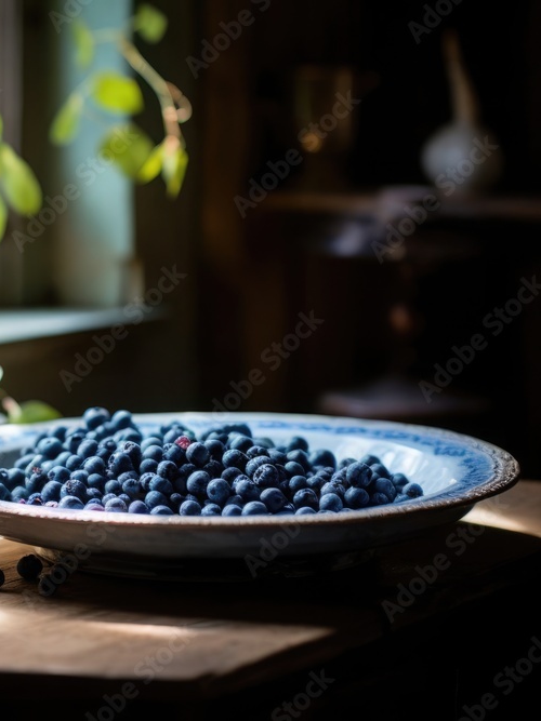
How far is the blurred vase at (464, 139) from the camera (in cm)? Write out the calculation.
Edge pixels: (442, 37), (496, 178)
Physical size ≈ 14.4 cm
Size in pixels = sqrt((496 - 442)^2 + (178 - 37)^2) = 151 px
Focal length ≈ 3050 px
Distance from the camera = focal length * physical size / size in pixels = 3050 * 14.4 / 151 = 290.9 cm
